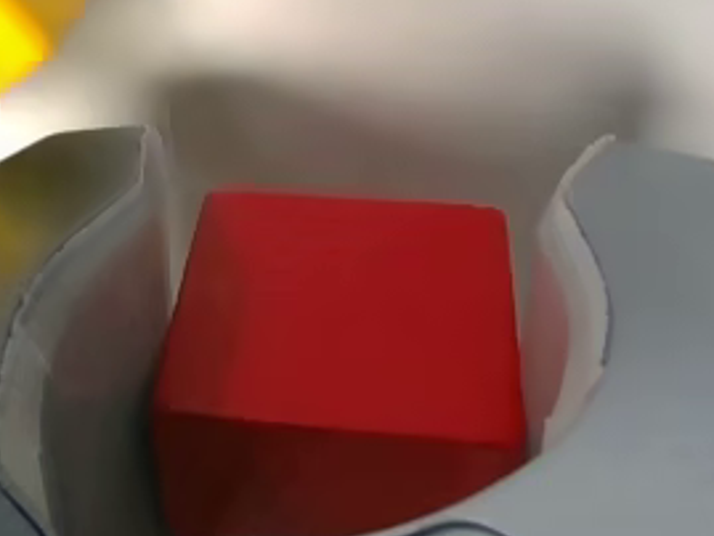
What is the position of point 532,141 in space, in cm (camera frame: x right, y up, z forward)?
(2.6, 1.9, 16.5)

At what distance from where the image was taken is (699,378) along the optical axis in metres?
0.08

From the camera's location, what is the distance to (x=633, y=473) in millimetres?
69

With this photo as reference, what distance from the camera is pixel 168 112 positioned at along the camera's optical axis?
162mm

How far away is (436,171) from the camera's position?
0.554 feet

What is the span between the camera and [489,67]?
157 millimetres

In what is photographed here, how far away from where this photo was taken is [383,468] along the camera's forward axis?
0.360ft

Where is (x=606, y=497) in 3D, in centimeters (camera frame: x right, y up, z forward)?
(1.5, -1.4, 6.8)

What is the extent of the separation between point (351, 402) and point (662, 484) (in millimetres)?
45

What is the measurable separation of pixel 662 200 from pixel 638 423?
0.03m

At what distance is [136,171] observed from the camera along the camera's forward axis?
0.10 m

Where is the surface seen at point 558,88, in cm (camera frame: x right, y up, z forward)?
(2.9, 2.6, 15.9)

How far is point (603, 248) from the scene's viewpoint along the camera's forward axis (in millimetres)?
89

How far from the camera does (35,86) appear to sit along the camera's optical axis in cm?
16.0

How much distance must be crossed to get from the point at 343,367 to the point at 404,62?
6.1 cm
